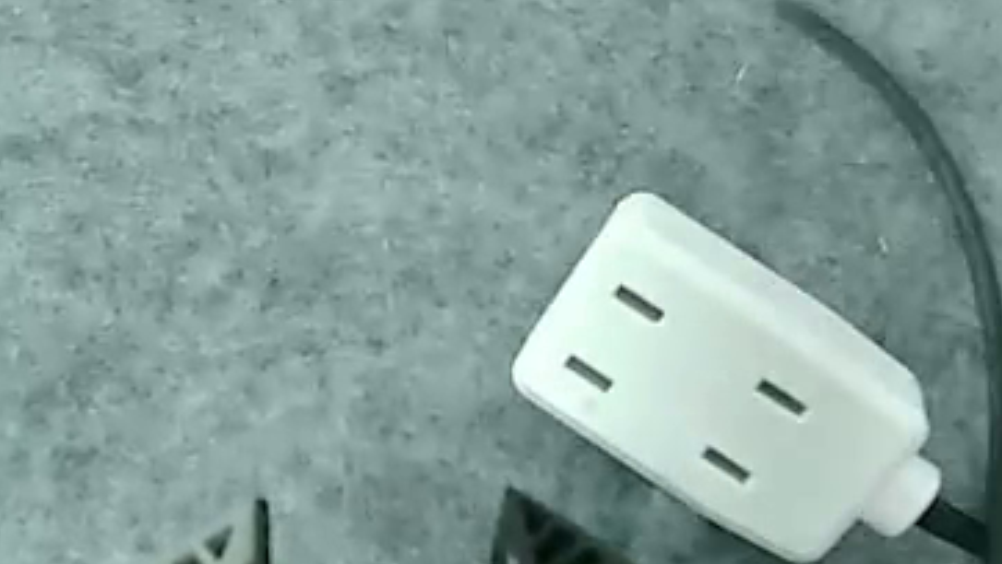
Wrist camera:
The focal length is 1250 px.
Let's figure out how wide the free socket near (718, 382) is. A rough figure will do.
About 0.03 metres.

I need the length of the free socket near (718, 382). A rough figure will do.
About 0.06 metres.

